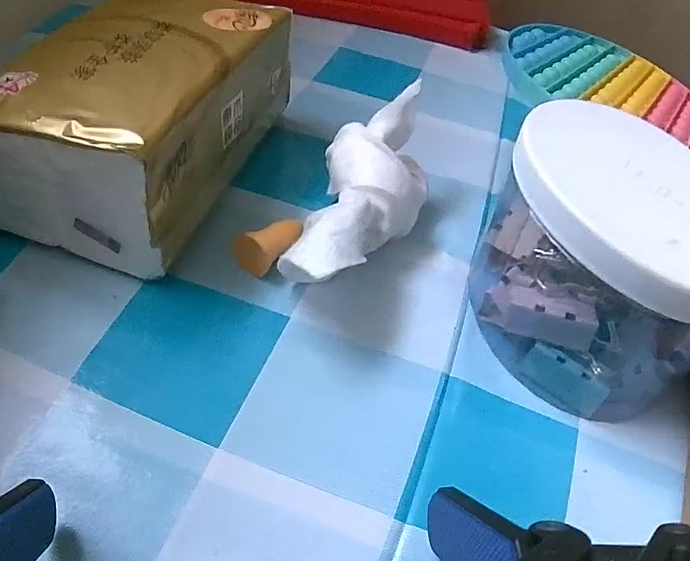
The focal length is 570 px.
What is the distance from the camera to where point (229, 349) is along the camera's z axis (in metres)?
0.196

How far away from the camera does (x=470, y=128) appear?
0.324 meters

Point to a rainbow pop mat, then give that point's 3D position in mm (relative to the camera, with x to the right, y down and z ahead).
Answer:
(621,78), at (227, -165, 411)

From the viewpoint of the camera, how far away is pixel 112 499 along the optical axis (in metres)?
0.152

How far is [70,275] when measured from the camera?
208 mm

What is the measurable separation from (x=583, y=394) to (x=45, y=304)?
0.201 m

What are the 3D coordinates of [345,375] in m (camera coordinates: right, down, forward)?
(0.000, 0.032, 0.196)

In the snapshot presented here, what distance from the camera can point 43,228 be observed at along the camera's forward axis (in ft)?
0.672

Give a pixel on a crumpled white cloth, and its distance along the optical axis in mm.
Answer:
[360, 199], 210 mm

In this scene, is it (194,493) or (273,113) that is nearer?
(194,493)

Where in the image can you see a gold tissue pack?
(124, 131)

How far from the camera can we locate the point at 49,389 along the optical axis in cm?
17.3

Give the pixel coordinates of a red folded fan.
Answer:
(318, 1)

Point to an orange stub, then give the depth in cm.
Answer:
(264, 245), 21.2 cm

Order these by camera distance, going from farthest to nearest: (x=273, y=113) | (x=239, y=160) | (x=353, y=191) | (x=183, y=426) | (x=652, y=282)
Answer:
(x=273, y=113)
(x=239, y=160)
(x=353, y=191)
(x=183, y=426)
(x=652, y=282)

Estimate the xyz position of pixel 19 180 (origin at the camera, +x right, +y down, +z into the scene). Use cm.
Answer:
(-11.8, -4.1, 18.9)

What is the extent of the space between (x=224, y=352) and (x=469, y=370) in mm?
88

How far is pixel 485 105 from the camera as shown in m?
0.350

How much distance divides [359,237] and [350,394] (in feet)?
0.173

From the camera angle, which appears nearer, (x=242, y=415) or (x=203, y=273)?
(x=242, y=415)

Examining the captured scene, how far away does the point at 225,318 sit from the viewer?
205 mm

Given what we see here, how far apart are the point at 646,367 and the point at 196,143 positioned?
178 mm
